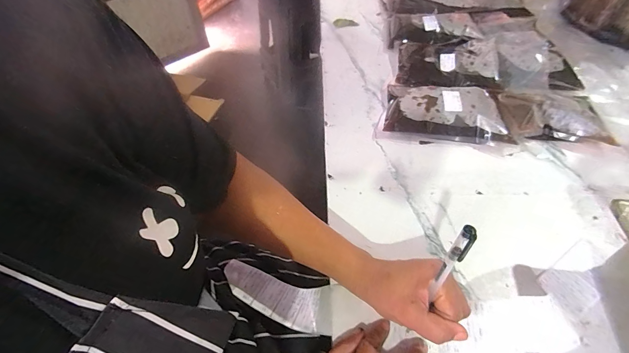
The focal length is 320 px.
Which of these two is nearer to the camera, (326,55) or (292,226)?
(292,226)

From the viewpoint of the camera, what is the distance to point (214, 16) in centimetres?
227.3

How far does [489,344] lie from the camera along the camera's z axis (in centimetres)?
30.5

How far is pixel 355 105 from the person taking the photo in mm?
559

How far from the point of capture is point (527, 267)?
37.6 centimetres

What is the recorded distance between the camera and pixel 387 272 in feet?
1.01

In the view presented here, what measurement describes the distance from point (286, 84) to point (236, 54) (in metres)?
0.57

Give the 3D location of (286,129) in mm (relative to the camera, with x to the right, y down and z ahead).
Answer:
(-151, -258, 1748)

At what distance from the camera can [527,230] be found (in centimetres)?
40.7

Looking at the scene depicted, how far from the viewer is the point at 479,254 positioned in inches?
15.28

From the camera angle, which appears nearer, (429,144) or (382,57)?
(429,144)

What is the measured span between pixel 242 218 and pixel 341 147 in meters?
0.21

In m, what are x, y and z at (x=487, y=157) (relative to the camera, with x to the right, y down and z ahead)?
(0.263, -0.029, 0.484)

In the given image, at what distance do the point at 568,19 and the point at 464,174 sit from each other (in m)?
0.53

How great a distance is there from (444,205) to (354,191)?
12.2 cm

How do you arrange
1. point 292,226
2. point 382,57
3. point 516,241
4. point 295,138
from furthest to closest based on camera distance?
point 295,138, point 382,57, point 516,241, point 292,226

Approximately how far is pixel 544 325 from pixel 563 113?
0.35m

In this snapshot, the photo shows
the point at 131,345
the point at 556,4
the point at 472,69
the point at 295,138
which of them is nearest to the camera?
the point at 131,345

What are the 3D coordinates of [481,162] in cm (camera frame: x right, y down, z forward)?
(25.0, -2.1, 47.7)

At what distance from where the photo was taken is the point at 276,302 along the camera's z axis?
14.94 inches

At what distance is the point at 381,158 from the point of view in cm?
48.1

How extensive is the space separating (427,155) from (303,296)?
0.27m

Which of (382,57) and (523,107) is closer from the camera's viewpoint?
(523,107)
